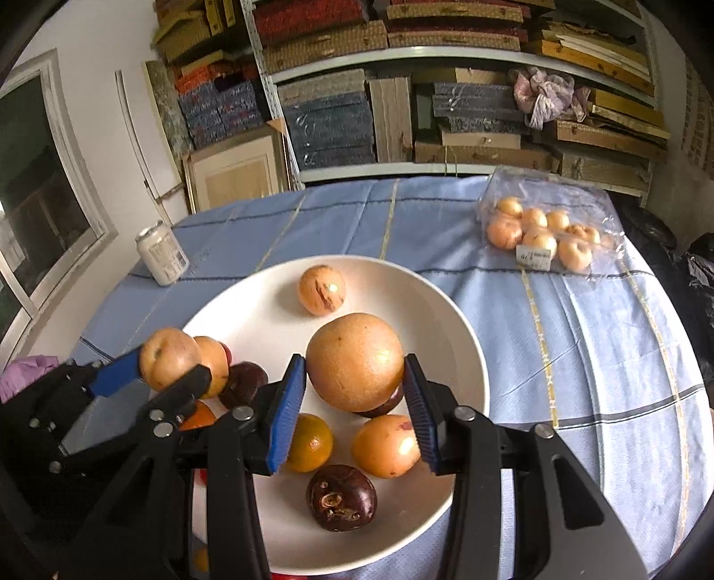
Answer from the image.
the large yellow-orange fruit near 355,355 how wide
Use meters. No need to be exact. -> 0.04 m.
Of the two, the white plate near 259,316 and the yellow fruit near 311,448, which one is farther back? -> The white plate.
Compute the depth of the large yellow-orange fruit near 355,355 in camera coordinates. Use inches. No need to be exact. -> 4 in.
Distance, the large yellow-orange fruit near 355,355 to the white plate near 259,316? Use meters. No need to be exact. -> 0.17 m.
